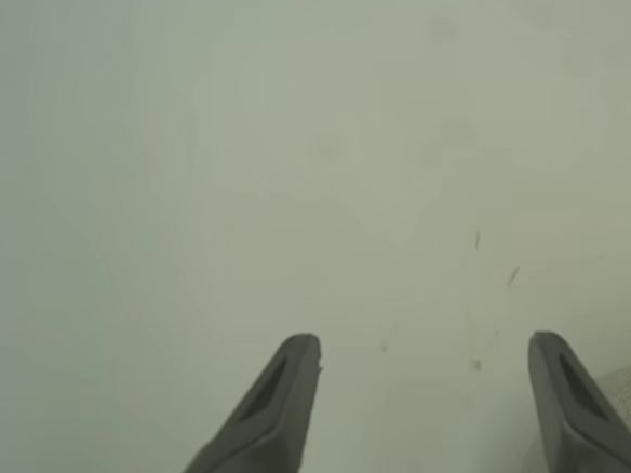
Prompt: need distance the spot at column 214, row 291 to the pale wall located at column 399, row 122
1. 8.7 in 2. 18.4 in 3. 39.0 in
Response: 1

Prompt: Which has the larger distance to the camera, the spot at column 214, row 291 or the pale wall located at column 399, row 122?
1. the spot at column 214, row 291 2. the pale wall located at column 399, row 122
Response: 1

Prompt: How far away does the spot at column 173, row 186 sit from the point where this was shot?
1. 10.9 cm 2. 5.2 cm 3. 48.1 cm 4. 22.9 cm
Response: 3

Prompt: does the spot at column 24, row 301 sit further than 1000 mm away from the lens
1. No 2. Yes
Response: 1

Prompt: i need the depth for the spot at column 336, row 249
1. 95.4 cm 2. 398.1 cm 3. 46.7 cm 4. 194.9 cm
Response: 3

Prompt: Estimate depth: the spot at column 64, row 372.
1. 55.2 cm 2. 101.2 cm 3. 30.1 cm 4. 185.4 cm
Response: 1

